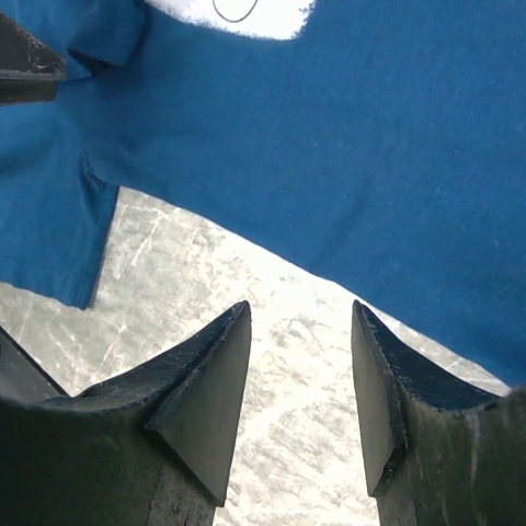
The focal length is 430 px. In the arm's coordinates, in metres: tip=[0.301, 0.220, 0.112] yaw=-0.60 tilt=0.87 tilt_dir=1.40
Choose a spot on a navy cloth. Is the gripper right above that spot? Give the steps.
Navy cloth: at (448, 158)
Spot straight below the gripper: (386, 277)
Offset right in the image ~ 0.031 m
Offset up in the image ~ 0.063 m
Image right, in the arm's axes = (cos(yaw), sin(yaw)) = (cos(-0.60), sin(-0.60)) = (0.825, -0.565)
Image up, in the arm's axes = (-sin(yaw), cos(yaw)) = (0.565, 0.825)
Move = offset right * image right + offset up * image up = 0.031 * (0.825, -0.565) + 0.063 * (0.565, 0.825) = (0.061, 0.034) m
New position = tip + move = (0.301, 0.220) + (0.061, 0.034) = (0.362, 0.254) m
Distance to move = sqrt(0.061**2 + 0.034**2) = 0.070 m
Lined up (within 0.02 m)? 0.070 >= 0.02, so no
